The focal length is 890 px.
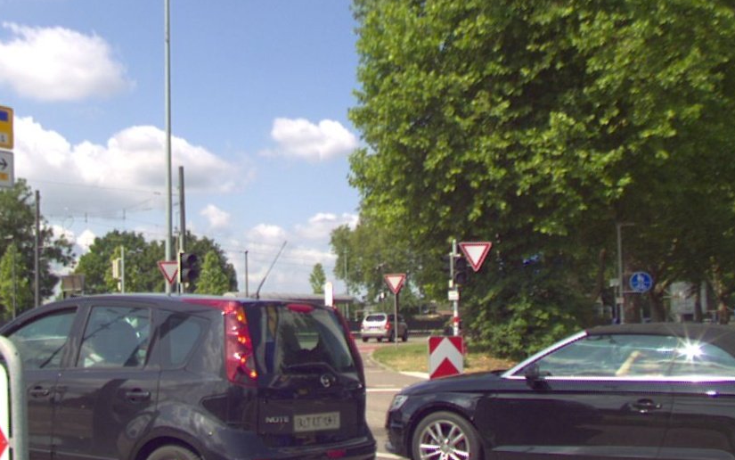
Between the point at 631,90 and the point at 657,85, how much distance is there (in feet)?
3.44

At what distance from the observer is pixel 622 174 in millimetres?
26591

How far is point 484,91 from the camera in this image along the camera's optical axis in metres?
27.7

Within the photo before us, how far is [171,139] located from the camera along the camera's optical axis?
27.5m

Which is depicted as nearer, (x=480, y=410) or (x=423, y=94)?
(x=480, y=410)

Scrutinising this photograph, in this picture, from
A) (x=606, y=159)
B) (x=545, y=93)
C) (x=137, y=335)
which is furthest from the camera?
(x=545, y=93)

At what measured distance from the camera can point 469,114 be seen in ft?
87.8

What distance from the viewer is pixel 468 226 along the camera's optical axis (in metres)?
28.0

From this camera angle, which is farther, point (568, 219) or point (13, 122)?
point (568, 219)

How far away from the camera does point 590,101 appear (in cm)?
2732

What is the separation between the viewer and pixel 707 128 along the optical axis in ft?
90.5

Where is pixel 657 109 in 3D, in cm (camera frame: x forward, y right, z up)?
(2461, 722, 293)

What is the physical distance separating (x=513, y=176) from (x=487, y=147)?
1125mm

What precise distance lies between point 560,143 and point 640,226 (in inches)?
490

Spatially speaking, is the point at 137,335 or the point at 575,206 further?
the point at 575,206

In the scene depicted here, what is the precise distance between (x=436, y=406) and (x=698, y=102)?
1828 cm

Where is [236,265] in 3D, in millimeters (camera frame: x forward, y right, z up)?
(5349, -798, -204)

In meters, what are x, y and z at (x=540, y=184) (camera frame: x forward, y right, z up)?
(28.05, 5.00, 1.29)

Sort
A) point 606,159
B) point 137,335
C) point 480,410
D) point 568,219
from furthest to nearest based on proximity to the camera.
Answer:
point 568,219
point 606,159
point 480,410
point 137,335

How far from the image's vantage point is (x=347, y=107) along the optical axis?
91.4 feet

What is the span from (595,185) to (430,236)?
208 inches

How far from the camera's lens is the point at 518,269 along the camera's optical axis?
28.9m

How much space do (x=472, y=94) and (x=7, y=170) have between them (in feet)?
47.2
